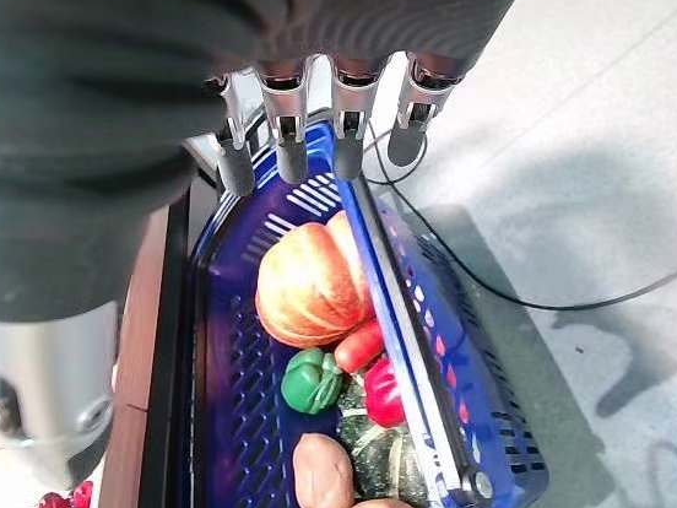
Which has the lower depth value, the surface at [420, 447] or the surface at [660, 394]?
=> the surface at [420, 447]
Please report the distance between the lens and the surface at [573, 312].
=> 50.4 centimetres
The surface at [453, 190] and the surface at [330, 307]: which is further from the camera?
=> the surface at [453, 190]
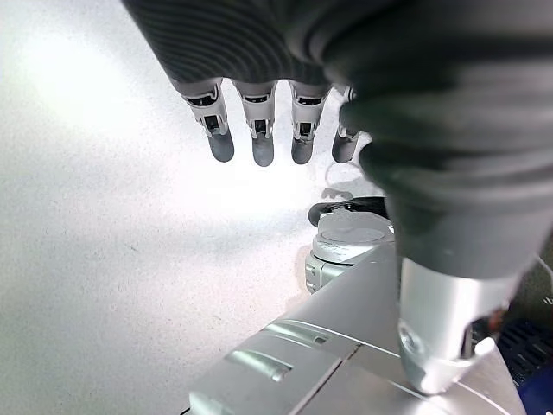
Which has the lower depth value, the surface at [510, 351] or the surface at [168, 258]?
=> the surface at [510, 351]
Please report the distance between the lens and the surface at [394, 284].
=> 14.6 centimetres
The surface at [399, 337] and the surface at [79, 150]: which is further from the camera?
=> the surface at [79, 150]
